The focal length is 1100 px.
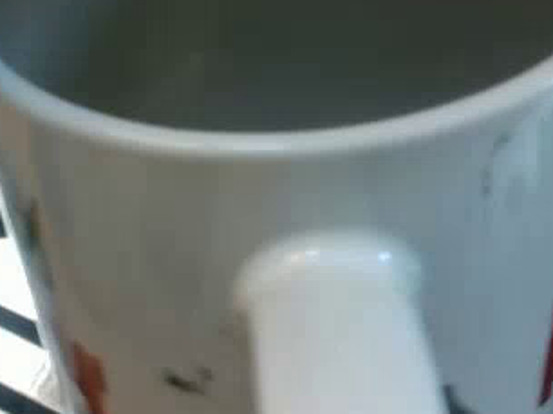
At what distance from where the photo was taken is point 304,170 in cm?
10.5

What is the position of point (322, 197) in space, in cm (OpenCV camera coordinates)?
(0.4, -0.1, 10.7)

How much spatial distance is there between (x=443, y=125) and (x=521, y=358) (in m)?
0.04

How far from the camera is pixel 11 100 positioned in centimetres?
11.3

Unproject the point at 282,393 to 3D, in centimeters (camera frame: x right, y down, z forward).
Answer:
(0.1, 1.6, 9.6)

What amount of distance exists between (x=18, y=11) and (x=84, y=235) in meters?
0.04

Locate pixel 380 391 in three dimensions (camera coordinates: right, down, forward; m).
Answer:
(0.009, 0.016, 0.094)

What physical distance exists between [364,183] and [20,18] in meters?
0.07

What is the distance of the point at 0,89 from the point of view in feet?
0.38

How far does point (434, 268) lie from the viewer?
0.12m

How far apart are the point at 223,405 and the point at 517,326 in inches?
1.42

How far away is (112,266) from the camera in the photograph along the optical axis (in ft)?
0.39

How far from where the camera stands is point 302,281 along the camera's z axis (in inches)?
4.17

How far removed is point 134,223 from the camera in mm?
112

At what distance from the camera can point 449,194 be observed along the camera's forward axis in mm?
112

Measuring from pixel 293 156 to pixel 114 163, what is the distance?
18mm

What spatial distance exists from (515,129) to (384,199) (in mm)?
15

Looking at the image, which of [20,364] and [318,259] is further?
[20,364]

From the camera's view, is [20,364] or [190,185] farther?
[20,364]

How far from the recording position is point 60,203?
117 mm
